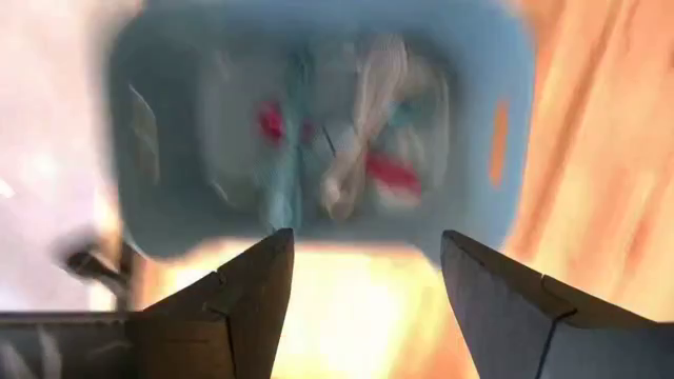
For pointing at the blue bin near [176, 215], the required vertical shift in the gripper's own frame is down.
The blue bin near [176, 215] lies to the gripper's left.
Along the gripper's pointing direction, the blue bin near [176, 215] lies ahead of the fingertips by 14.5 centimeters.
